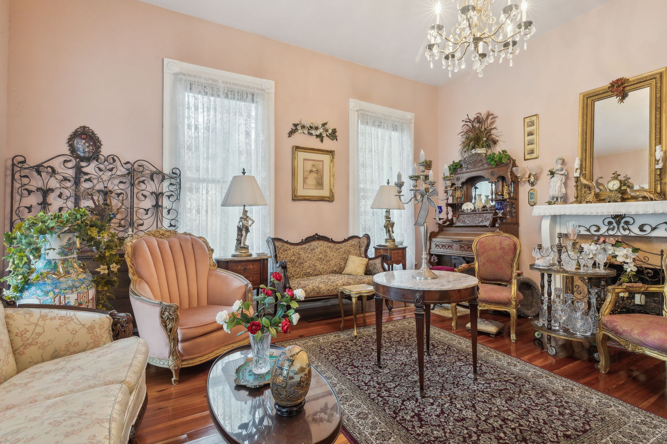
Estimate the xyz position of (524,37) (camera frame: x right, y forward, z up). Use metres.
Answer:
(1.44, 2.41, 1.39)

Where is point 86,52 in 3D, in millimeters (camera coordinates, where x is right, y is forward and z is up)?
(-2485, 3493, 1709)

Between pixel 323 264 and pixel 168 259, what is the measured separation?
6.42 ft

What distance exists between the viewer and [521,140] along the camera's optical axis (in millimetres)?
4497

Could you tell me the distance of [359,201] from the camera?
5.04m

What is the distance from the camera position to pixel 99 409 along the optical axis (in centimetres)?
122

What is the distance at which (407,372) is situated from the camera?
2425mm

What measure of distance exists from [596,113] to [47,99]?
5868 millimetres

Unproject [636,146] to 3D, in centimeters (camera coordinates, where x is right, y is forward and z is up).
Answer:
(329, 337, 82)

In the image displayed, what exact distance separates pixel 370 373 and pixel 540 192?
3.47m

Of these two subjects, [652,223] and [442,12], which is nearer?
[652,223]

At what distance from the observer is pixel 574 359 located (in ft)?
8.51

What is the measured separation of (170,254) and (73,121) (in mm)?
1735

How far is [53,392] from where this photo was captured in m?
1.37

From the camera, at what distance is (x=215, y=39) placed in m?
4.13

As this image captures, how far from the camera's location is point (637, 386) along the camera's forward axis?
2.13 metres

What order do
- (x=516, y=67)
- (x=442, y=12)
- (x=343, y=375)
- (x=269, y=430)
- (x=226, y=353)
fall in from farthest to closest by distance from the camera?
(x=516, y=67) → (x=442, y=12) → (x=343, y=375) → (x=226, y=353) → (x=269, y=430)

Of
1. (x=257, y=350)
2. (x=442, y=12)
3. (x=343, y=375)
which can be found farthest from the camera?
(x=442, y=12)

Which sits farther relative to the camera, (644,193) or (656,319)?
(644,193)

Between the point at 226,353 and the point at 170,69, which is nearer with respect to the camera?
the point at 226,353

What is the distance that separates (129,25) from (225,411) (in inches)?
163

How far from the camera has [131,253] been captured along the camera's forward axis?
2.80m

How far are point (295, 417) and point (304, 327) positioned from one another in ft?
8.27
